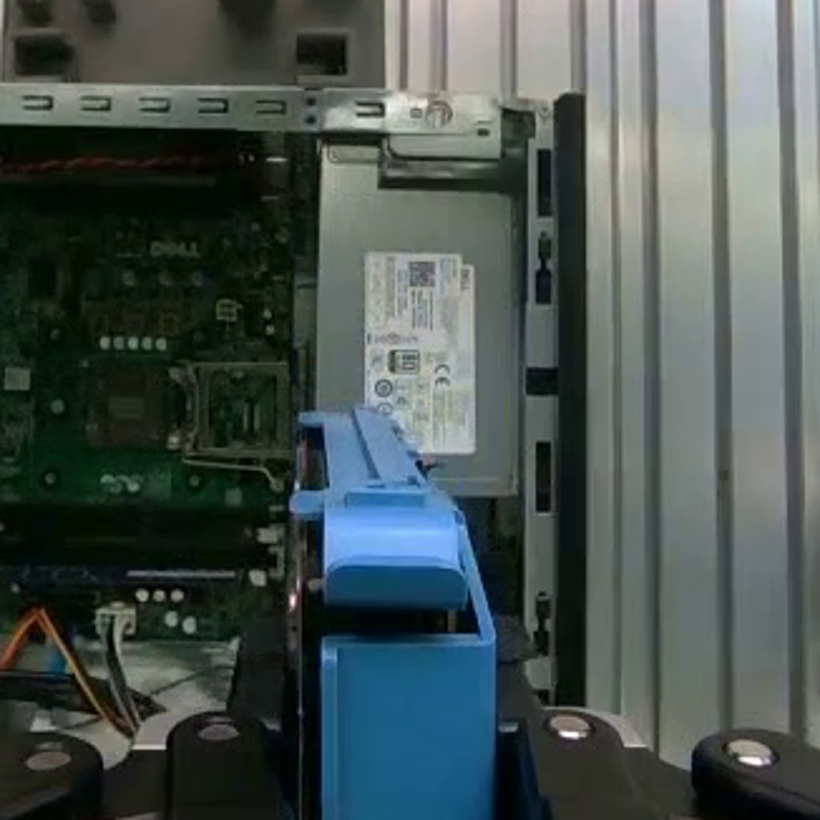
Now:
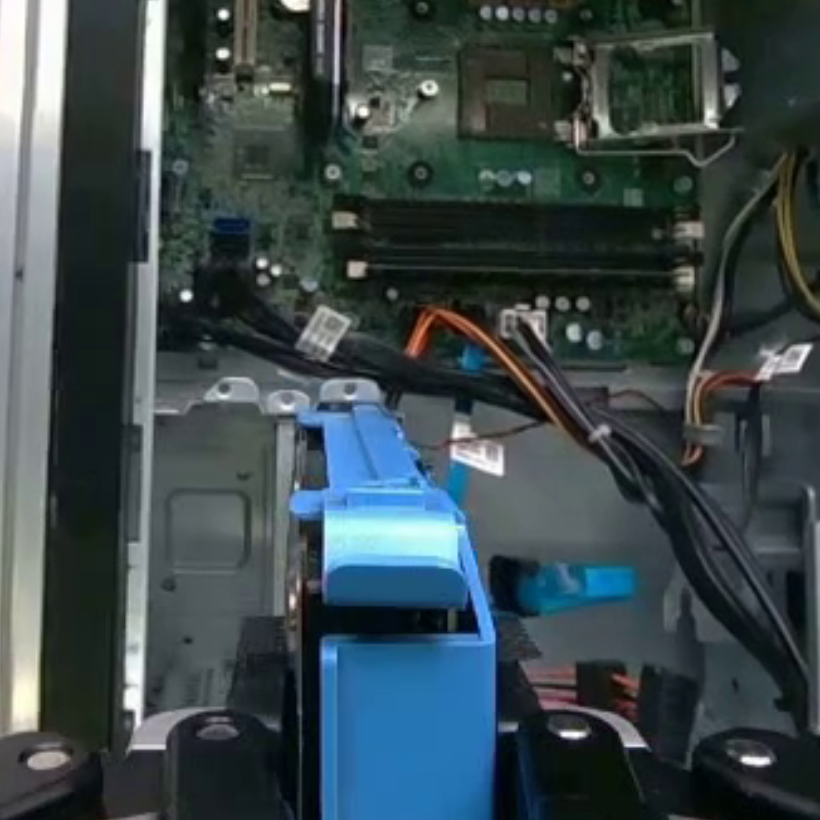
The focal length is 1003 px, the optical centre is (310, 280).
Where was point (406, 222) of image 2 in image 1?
[36, 522]
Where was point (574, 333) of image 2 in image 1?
[172, 619]
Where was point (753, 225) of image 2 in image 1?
hidden
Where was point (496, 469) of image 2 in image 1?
hidden
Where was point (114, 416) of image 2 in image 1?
out of view
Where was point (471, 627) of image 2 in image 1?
on the gripper
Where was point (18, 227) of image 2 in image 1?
out of view
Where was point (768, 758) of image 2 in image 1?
on the gripper
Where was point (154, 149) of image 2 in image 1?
out of view
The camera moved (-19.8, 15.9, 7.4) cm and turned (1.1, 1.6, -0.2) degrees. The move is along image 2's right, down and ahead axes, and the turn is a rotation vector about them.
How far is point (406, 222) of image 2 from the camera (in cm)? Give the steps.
Same point in image 1: (36, 522)
Lens distortion: small
Corrected for the turn = (36, 522) rotated by (-1.1, -1.6, 0.2) degrees = (3, 544)
Disparity in x = 3 − 406 = -403 px
Pixels from centre = 3 − 310 = -307 px
Depth = (focal length × move right − pixels from centre × move ahead) ÷ disparity = (1003 × (-19.8) − (-307) × 7.4) ÷ (-403) = (-19859.4 − (-2271.8)) ÷ (-403) = -17587.6 ÷ (-403) = 43.6 cm
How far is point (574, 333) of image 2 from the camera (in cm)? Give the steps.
Same point in image 1: (172, 619)
Lens distortion: small
Corrected for the turn = (172, 619) rotated by (-1.1, -1.6, 0.2) degrees = (141, 642)
Disparity in x = 141 − 574 = -433 px
Pixels from centre = 141 − 310 = -169 px
Depth = (focal length × move right − pixels from centre × move ahead) ÷ disparity = (1003 × (-19.8) − (-169) × 7.4) ÷ (-433) = (-19859.4 − (-1250.6)) ÷ (-433) = -18608.8 ÷ (-433) = 43.0 cm
